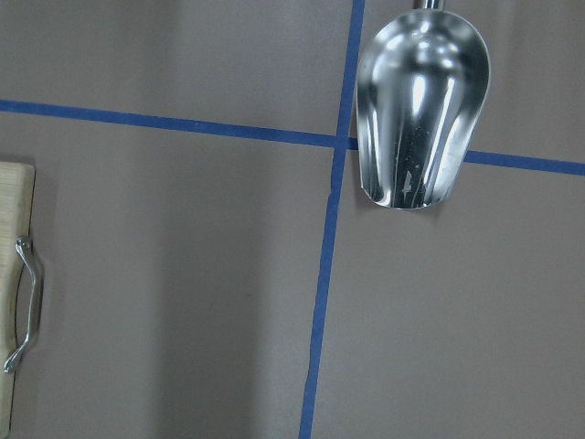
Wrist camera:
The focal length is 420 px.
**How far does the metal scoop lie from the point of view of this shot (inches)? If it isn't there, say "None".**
Somewhere near 12.5 inches.

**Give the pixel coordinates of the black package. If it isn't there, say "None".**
None

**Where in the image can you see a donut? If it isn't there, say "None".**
None

